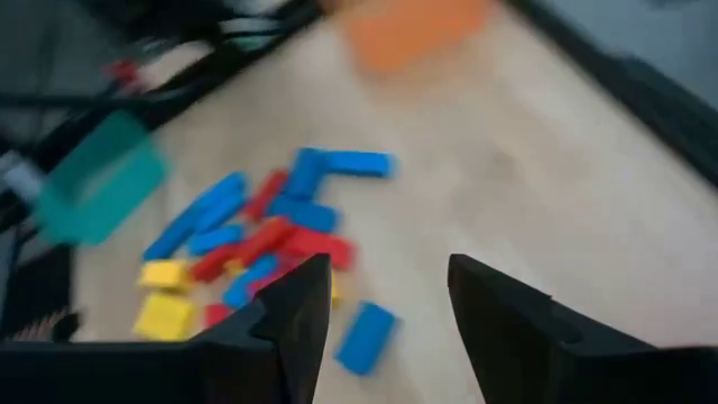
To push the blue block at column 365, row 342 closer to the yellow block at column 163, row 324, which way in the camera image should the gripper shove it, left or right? left
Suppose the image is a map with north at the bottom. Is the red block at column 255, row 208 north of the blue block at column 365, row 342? no
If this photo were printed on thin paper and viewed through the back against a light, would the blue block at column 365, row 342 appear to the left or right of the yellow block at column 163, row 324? left
